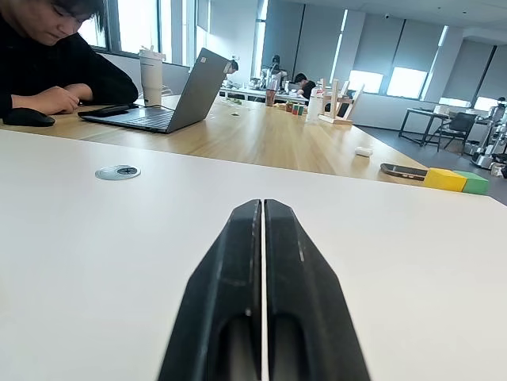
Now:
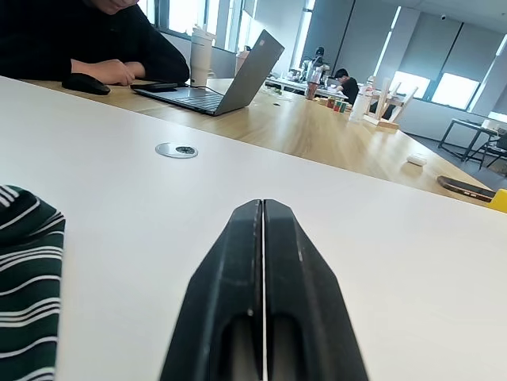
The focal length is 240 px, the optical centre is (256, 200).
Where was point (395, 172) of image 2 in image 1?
[346, 166]
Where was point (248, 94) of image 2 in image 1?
[201, 108]
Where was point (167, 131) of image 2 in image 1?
[113, 154]
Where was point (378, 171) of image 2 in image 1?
[327, 167]
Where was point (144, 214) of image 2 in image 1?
[76, 241]
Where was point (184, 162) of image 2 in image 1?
[127, 183]
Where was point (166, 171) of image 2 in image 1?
[107, 194]
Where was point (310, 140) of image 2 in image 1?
[265, 145]
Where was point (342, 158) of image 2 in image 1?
[294, 159]
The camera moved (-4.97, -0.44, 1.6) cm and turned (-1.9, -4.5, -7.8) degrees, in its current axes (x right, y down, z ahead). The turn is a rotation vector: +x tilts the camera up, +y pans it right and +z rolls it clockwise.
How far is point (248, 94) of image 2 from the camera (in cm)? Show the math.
In image 1: (201, 108)
Lens distortion: small
Corrected for the turn = (201, 108) rotated by (1.9, 4.5, 7.8) degrees = (233, 95)
Shift in x = 233 - 248 = -15 px
Pixels from centre = 233 - 256 = -23 px
Depth = (focal length * move right - pixels from centre * move ahead) / shift = (240 * (-4.97) - (-23) * 1.6) / (-15) = (-1192.8 - (-36.8)) / (-15) = -1156 / (-15) = 77.1 cm
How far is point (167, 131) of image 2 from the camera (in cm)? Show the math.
In image 1: (113, 154)
Lens distortion: small
Corrected for the turn = (113, 154) rotated by (1.9, 4.5, 7.8) degrees = (144, 131)
Shift in x = 144 - 167 = -23 px
Pixels from centre = 144 - 256 = -112 px
Depth = (focal length * move right - pixels from centre * move ahead) / shift = (240 * (-4.97) - (-112) * 1.6) / (-23) = (-1192.8 - (-179.2)) / (-23) = -1013.6 / (-23) = 44.1 cm
